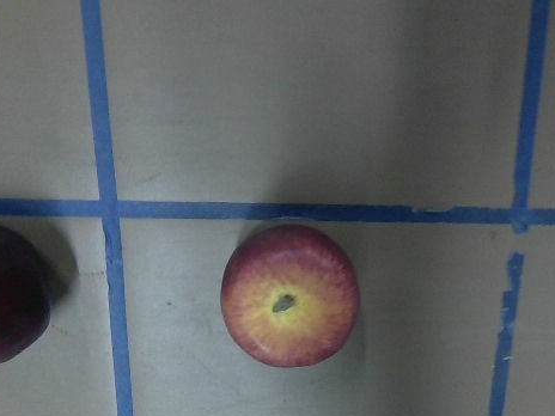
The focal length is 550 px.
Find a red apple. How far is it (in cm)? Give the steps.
Pixel: (291, 286)
Opposite edges: (290, 225), (290, 366)
Apparent size = 366 - 225 = 141 px
Actual size: about 7.3 cm
Distance from the camera = focal length * actual size / apparent size = 550 * 7.3 / 141 = 28.5 cm
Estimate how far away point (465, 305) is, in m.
0.34
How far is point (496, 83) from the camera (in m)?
0.30
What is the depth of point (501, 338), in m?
0.35
